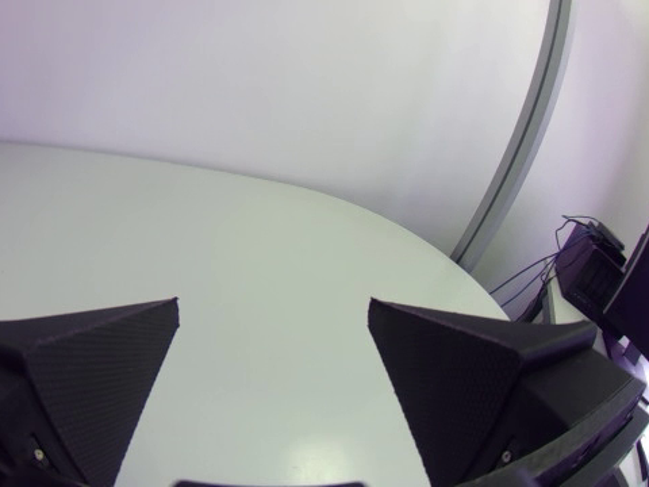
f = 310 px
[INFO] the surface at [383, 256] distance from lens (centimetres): 61
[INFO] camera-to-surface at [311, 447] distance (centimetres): 27
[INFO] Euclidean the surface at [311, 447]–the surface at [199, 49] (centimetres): 73
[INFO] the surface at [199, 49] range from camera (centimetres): 53
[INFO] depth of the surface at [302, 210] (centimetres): 66
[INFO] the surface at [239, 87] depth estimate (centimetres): 60
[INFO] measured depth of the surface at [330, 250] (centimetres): 57
